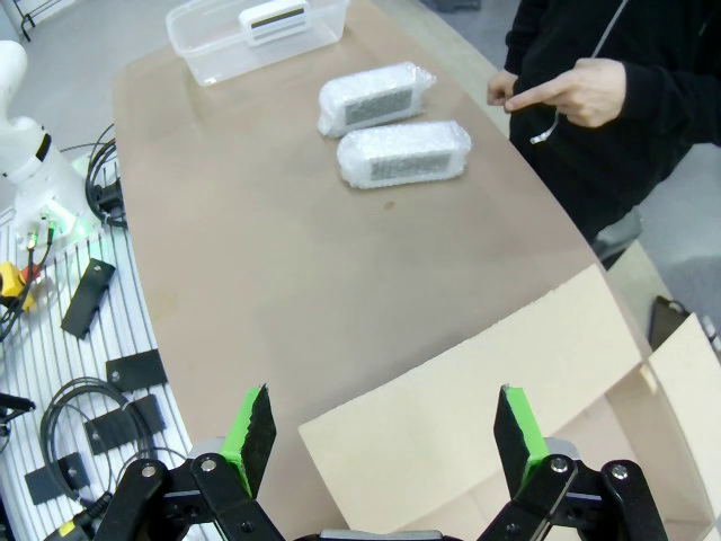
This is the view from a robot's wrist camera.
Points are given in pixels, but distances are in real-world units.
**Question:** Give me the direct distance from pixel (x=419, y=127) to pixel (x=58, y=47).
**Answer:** 342.1 cm

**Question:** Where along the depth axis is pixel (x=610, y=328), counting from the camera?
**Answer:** 36.3 cm

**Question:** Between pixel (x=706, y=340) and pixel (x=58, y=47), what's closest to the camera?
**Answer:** pixel (x=706, y=340)

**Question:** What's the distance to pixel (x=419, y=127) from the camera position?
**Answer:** 51.1 cm

